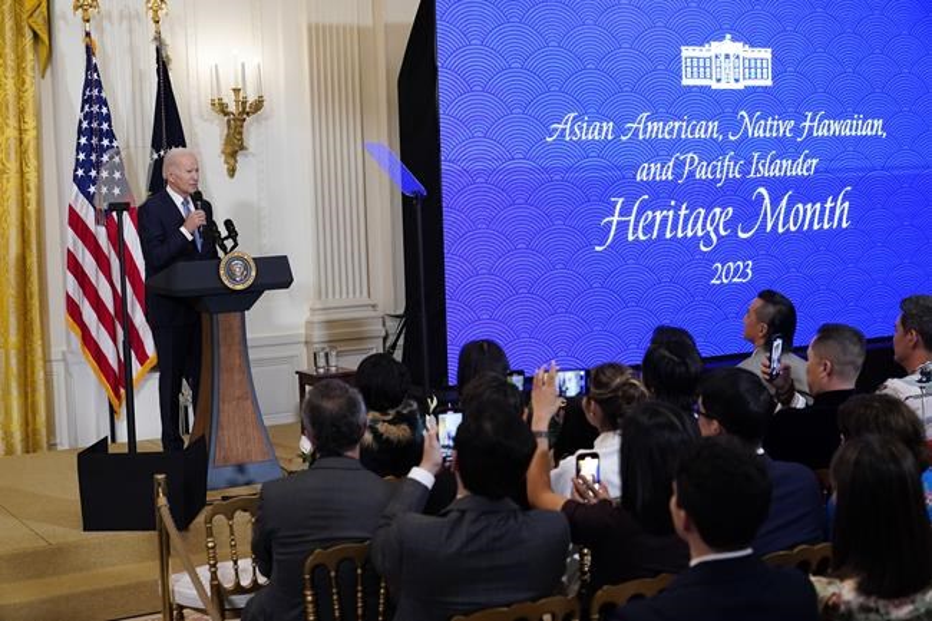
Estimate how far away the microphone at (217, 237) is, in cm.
753.4
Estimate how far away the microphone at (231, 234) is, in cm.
757.6
